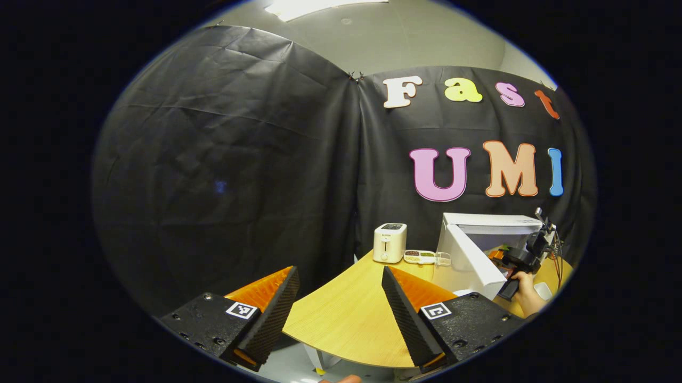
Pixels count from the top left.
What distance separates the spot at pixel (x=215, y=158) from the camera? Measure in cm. 37.1 cm.
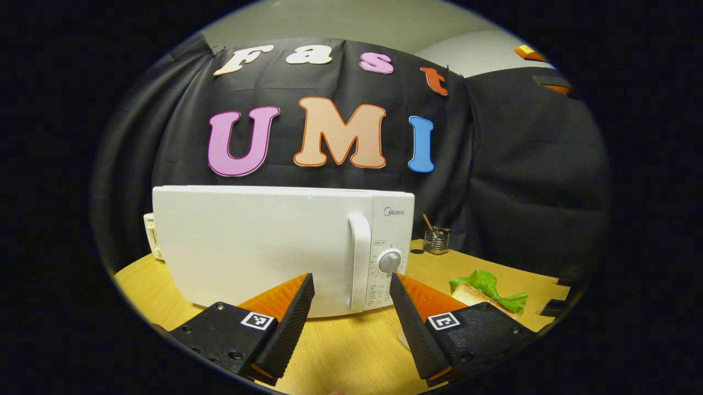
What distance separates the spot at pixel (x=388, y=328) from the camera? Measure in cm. 20.1 cm.
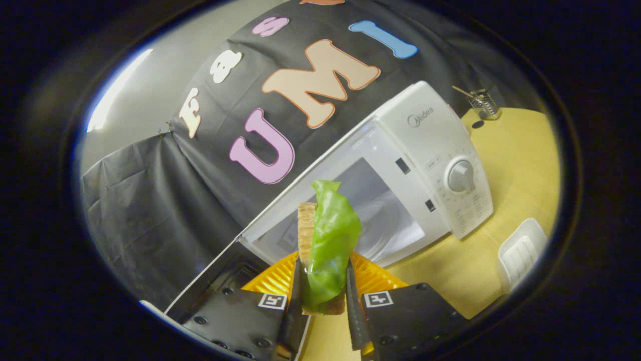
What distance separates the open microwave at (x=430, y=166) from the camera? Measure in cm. 13.9 cm.
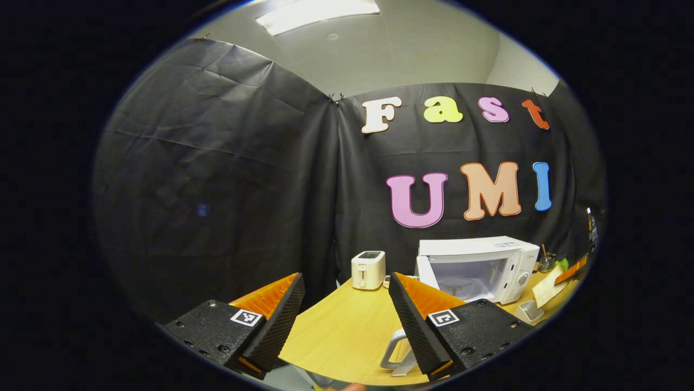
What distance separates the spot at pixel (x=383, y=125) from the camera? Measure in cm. 93.3 cm.
